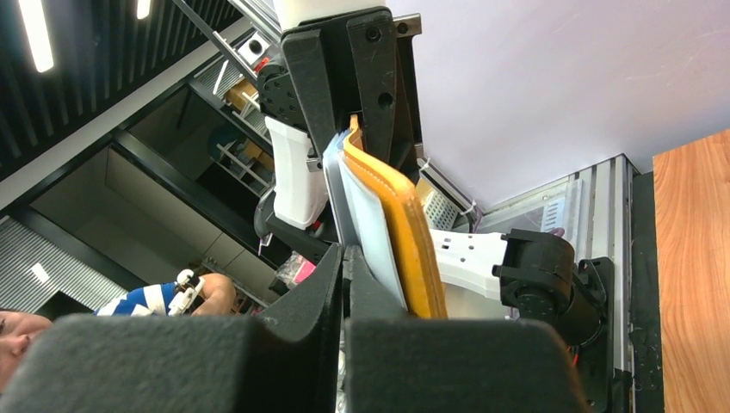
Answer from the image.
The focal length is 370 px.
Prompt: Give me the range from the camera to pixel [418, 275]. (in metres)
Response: roughly 0.09 metres

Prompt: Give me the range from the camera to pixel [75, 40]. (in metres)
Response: roughly 2.81 metres

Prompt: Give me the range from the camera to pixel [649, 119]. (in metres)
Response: roughly 0.54 metres

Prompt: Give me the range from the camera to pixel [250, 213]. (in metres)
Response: roughly 4.46 metres

